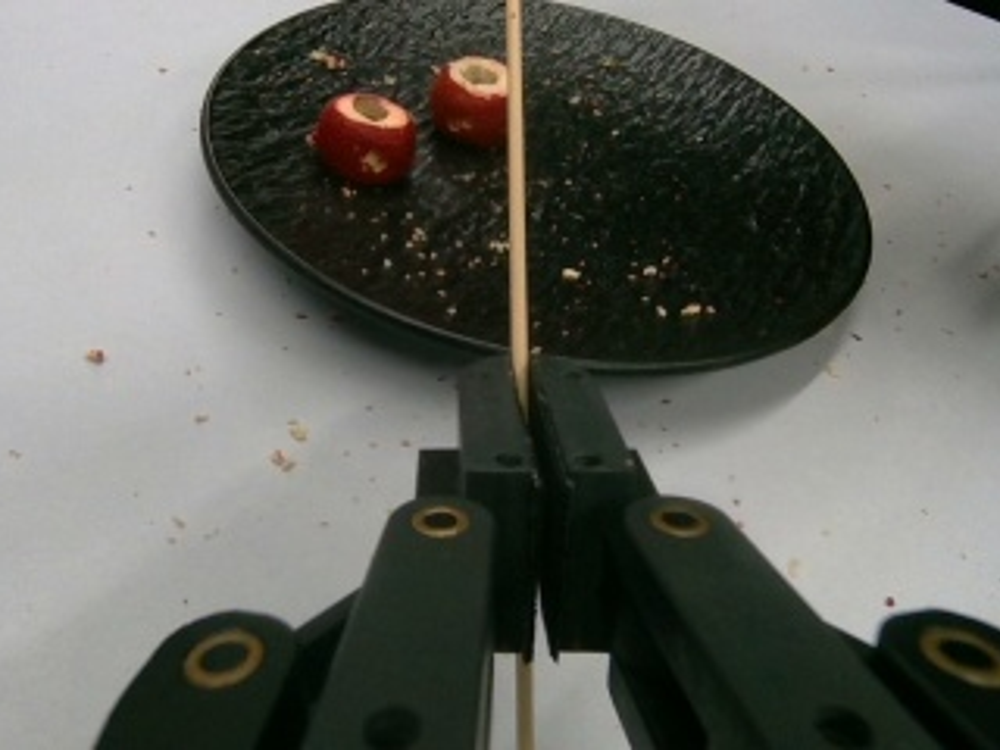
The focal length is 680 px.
the small round red fruit located at (364, 135) span across ... 3.0 centimeters
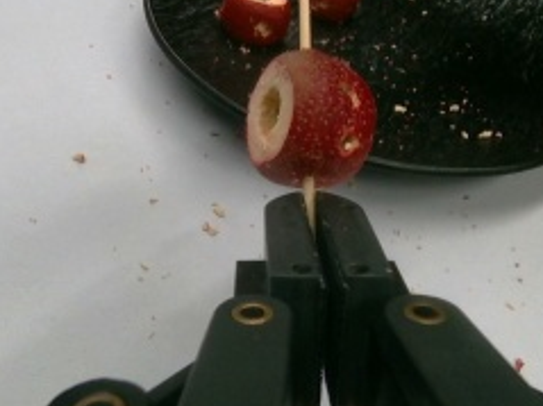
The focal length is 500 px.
the cored red fruit located at (310, 119) span across ... 2.5 centimeters
